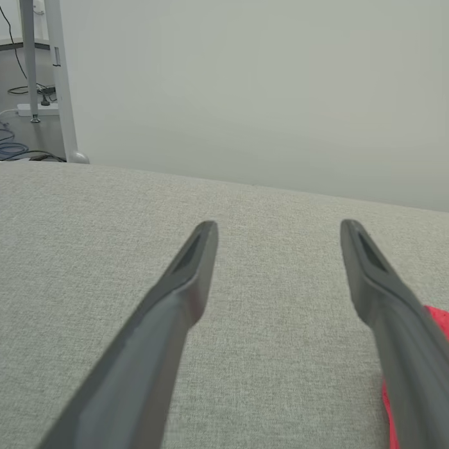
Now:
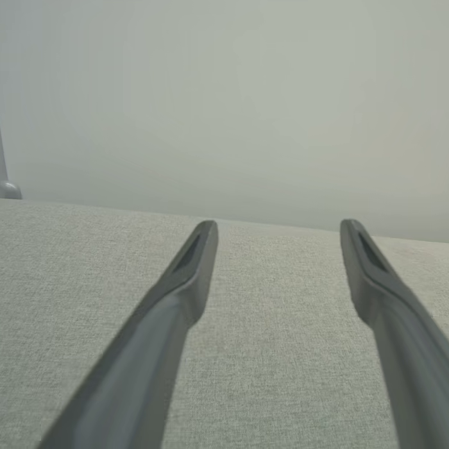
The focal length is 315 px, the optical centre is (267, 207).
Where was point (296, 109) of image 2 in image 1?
[354, 79]
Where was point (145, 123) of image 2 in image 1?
[204, 95]
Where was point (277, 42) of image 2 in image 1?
[338, 8]
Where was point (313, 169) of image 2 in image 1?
[368, 142]
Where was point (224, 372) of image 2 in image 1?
[297, 321]
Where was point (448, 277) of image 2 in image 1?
out of view
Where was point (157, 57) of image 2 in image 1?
[217, 28]
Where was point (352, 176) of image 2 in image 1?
[409, 150]
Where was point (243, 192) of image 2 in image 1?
[295, 165]
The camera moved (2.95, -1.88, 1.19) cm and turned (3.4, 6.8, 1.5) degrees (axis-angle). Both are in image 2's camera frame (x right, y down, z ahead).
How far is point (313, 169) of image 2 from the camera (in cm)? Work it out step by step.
Same point in image 1: (368, 142)
Lens distortion: small
Corrected for the turn = (368, 142) rotated by (-3.4, -6.8, -1.5) degrees = (326, 161)
Shift in x = 326 - 313 = 13 px
Pixels from centre = 326 - 267 = 59 px
Depth = (focal length · move right - pixels from centre · move ahead) / shift = (315 · 2.95 - 59 · 1.19) / 13 = (929.25 - 70.21) / 13 = 859.04 / 13 = 66.1 cm
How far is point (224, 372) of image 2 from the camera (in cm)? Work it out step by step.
Same point in image 1: (297, 321)
Lens distortion: small
Corrected for the turn = (297, 321) rotated by (-3.4, -6.8, -1.5) degrees = (263, 342)
Shift in x = 263 - 224 = 39 px
Pixels from centre = 263 - 267 = -4 px
Depth = (focal length · move right - pixels from centre · move ahead) / shift = (315 · 2.95 - (-4) · 1.19) / 39 = (929.25 - (-4.76)) / 39 = 934.01 / 39 = 23.9 cm
